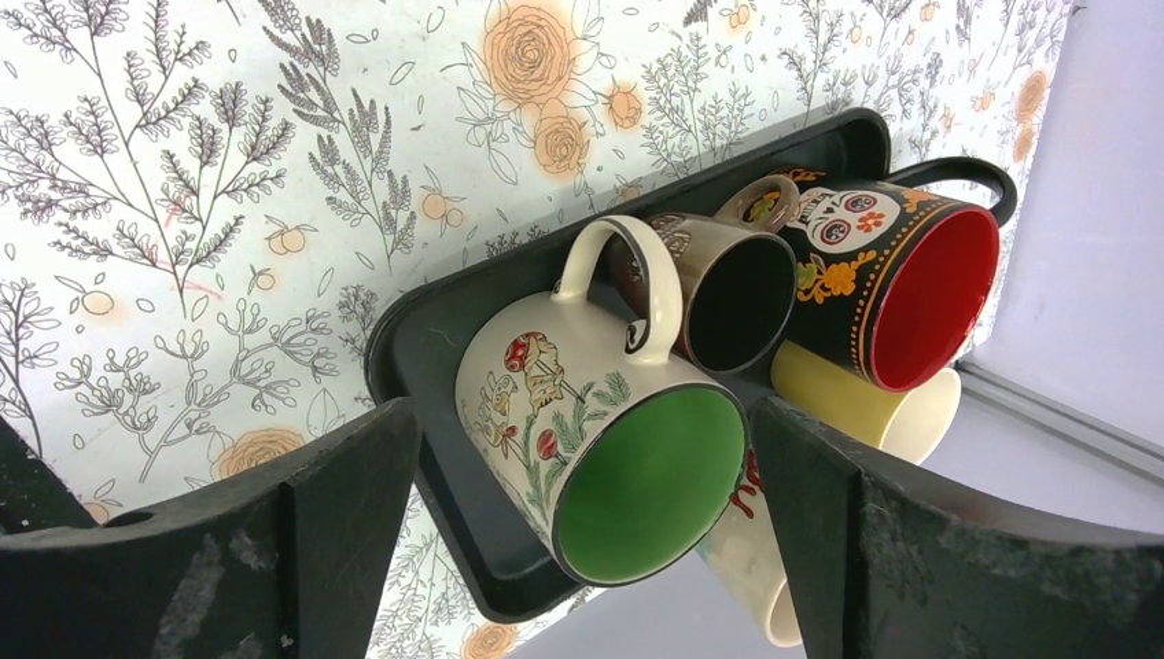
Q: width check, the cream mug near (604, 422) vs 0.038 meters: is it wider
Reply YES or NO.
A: YES
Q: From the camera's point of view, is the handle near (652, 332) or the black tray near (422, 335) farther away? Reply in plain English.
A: The black tray is deeper.
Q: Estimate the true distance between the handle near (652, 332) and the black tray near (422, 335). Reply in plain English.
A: They're about 0.117 meters apart.
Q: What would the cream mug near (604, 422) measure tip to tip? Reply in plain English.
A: Somewhere around 0.141 meters.
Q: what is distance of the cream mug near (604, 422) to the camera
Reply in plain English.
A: It's roughly 0.221 meters from the lens.
